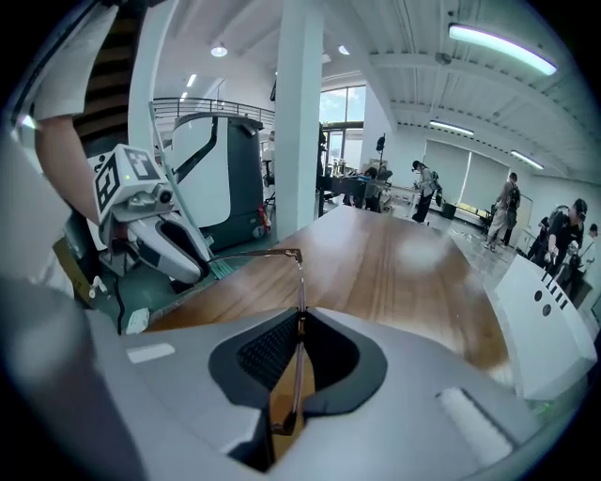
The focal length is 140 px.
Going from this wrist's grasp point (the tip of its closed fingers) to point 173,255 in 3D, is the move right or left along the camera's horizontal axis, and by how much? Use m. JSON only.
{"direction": "left", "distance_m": 0.132}

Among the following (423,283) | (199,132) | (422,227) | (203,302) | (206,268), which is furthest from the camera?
(199,132)

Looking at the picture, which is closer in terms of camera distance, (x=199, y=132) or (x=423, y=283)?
(x=423, y=283)

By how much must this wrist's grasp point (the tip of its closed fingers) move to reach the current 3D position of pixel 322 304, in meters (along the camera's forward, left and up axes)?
(0.122, -0.042, -0.062)

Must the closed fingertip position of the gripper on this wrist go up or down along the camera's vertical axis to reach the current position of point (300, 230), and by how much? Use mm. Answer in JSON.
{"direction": "up", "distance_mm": 77}

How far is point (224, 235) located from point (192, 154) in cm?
64.3

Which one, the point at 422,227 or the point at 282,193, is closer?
the point at 422,227

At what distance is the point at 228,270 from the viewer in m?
0.890

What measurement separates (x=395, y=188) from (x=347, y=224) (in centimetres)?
275.3

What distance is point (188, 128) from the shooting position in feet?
2.115

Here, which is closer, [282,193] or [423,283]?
[423,283]

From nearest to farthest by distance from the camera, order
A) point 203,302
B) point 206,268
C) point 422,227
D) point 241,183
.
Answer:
point 206,268 → point 203,302 → point 422,227 → point 241,183

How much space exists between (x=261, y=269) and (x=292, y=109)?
38.21 inches

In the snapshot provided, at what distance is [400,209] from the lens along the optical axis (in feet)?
7.909

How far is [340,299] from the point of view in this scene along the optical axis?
0.239 meters

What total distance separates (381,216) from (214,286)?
743 millimetres

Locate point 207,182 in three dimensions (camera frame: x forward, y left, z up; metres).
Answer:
(0.850, 0.666, 0.384)

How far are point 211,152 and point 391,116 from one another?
485.3 cm

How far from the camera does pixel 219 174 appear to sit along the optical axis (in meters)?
0.886

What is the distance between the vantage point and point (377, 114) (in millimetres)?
3801

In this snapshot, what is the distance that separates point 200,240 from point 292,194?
0.857 meters

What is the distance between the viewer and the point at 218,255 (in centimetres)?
105.2

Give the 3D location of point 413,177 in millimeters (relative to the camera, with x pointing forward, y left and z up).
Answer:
(4044, -3937, 2139)

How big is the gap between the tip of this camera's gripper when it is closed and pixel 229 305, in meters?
0.171

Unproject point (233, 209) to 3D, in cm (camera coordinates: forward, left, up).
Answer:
(104.7, 54.5, 22.5)

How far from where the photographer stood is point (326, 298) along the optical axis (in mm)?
241

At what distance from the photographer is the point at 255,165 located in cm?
106.1
